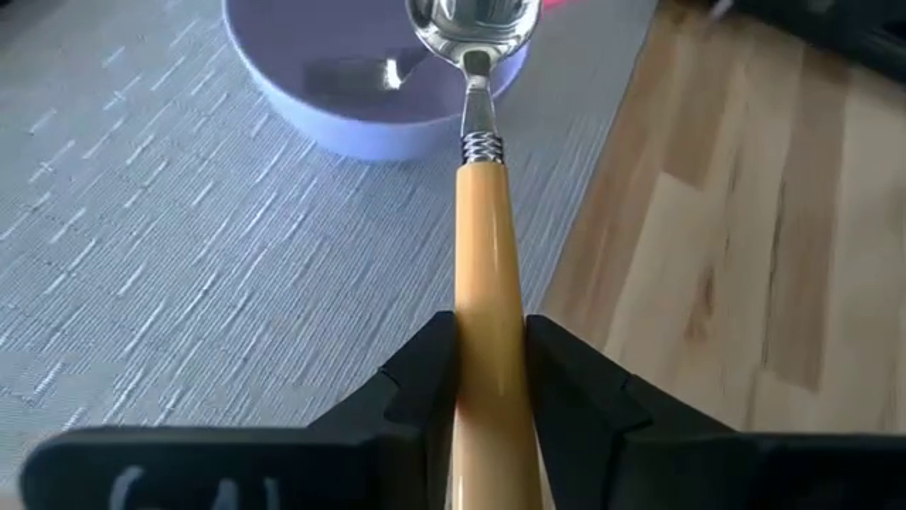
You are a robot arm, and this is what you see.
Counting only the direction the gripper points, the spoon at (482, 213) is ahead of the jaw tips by 0.3in.
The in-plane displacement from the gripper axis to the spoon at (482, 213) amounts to 0.2in to the left and 1.1in up.
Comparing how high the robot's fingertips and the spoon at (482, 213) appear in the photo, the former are lower.
